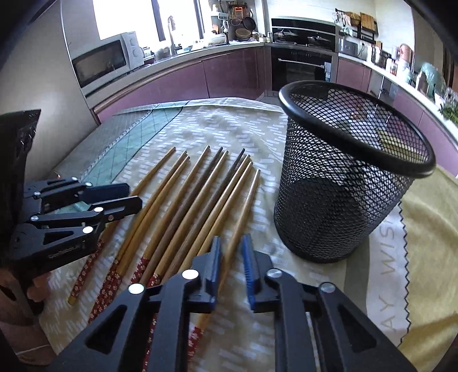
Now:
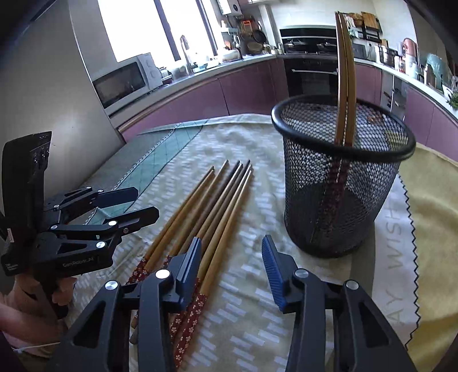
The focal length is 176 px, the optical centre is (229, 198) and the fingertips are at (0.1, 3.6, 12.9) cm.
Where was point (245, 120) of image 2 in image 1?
[229, 104]
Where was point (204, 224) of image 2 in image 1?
[184, 219]
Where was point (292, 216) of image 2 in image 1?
[285, 215]
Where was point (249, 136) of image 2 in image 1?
[234, 121]
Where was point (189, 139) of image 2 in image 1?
[167, 121]
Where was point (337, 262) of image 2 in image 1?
[332, 267]
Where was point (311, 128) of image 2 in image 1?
[324, 115]
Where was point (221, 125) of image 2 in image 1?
[203, 108]
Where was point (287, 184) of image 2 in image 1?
[283, 177]
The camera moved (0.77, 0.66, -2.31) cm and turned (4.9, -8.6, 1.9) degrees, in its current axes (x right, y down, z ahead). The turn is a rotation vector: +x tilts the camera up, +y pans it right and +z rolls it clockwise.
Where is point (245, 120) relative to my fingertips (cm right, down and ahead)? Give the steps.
Same point in image 1: (229, 104)
Lens distortion: too large to triangulate
Estimated depth ≈ 30.1 cm
Right of the camera ≈ 2.8 cm
Down from the camera ≈ -14.2 cm
Offset = (right, down, depth) - fingertips = (2.8, -14.2, 30.1) - (0.1, 3.6, 12.9) = (2.7, -17.8, 17.2) cm
Between the fingers? no
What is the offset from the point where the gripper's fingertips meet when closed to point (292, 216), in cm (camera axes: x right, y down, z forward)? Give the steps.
Same point in image 1: (285, 215)
Lens distortion: small
With the camera's turn undone = (285, 215) rotated by (-4.9, 8.6, -1.9) degrees = (318, 229)
Parallax in x = 318 - 292 = 26 px
Pixels from centre = 318 - 229 = 89 px
Depth = (focal length * move right - pixels from centre * move ahead) / parallax = (176 * 0.77 - 89 * (-2.31)) / 26 = (135.52 - (-205.59)) / 26 = 341.11 / 26 = 13.1 cm
Right of the camera ≈ 4.9 cm
Down from the camera ≈ 1.5 cm
Offset = (right, down, depth) - fingertips = (4.9, 1.5, 13.1) - (0.1, 3.6, 12.9) = (4.8, -2.1, 0.2) cm
Between the fingers? no
